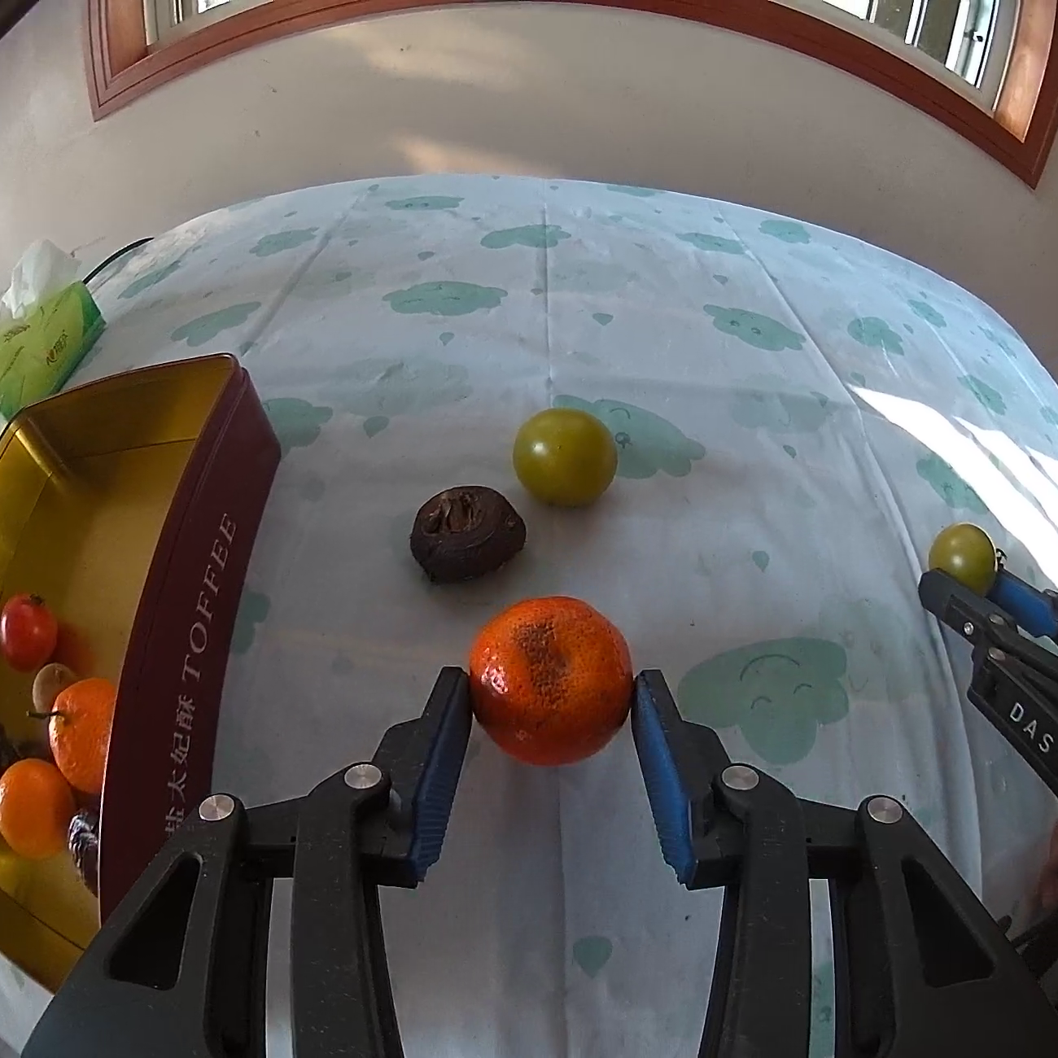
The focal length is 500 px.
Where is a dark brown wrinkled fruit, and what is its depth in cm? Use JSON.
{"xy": [467, 534], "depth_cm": 15.6}
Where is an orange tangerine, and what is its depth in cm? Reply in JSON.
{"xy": [551, 679], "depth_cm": 10.7}
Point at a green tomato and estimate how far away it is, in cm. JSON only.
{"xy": [564, 455], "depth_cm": 16.4}
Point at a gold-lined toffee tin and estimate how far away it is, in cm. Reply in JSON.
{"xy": [190, 587], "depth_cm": 12.5}
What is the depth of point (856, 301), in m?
0.32
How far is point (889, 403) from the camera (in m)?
0.25
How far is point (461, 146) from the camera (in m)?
0.50
